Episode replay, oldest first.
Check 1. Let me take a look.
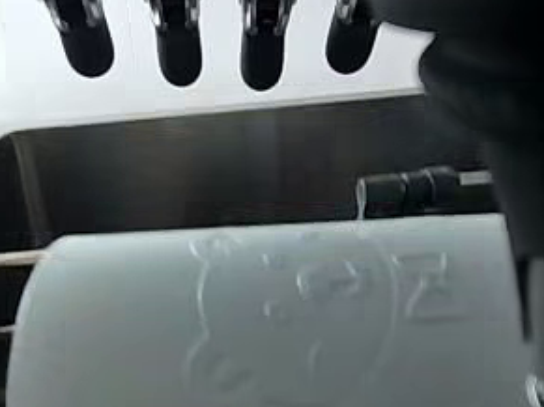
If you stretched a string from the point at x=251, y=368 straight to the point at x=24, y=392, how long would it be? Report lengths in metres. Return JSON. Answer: {"estimate_m": 0.043}
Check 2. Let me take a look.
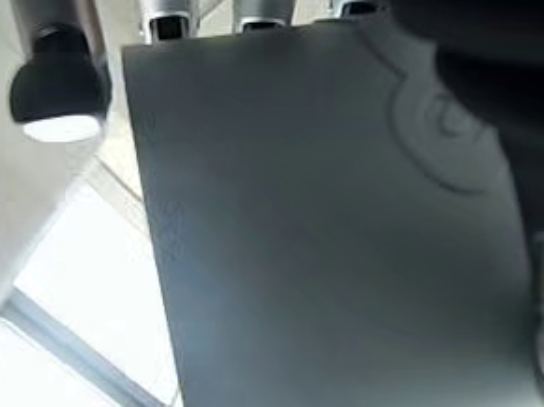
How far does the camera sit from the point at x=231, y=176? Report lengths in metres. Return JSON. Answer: {"estimate_m": 0.094}
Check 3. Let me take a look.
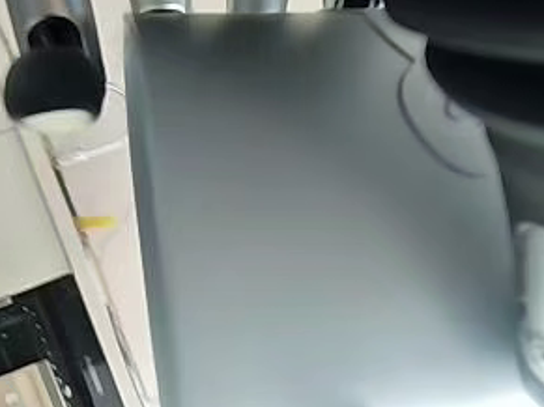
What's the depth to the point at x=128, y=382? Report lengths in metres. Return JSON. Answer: {"estimate_m": 1.544}
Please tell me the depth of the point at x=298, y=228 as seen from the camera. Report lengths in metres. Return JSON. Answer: {"estimate_m": 0.086}
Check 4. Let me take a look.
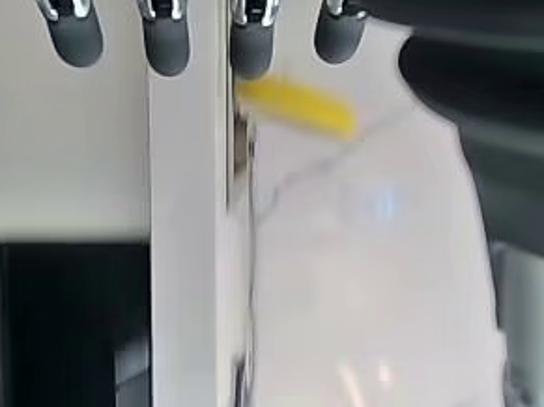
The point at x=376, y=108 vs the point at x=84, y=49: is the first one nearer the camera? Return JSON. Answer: {"estimate": false}
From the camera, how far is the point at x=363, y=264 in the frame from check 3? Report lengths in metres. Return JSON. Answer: {"estimate_m": 0.087}
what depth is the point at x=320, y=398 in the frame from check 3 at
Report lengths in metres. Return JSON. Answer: {"estimate_m": 0.085}
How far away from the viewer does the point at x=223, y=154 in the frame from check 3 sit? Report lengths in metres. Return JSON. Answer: {"estimate_m": 0.088}
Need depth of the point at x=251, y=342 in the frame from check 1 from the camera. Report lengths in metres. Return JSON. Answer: {"estimate_m": 0.112}
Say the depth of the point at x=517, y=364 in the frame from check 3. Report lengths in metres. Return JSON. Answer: {"estimate_m": 0.089}
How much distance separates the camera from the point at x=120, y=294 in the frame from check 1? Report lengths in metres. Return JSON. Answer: {"estimate_m": 0.116}
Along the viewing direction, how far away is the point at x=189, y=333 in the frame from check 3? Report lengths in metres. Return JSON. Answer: {"estimate_m": 0.083}
